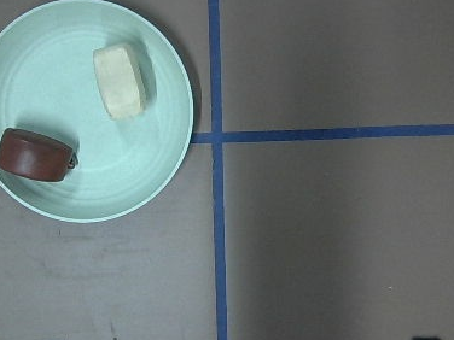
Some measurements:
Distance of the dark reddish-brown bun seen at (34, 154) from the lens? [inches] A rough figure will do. 19 inches
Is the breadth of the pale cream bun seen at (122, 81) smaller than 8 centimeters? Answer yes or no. yes
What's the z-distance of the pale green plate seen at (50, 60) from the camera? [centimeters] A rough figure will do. 52 centimeters
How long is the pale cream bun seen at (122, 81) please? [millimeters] 62 millimeters
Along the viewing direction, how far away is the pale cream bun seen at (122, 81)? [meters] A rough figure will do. 0.47 meters
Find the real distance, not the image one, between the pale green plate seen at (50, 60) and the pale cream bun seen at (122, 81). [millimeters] 90 millimeters
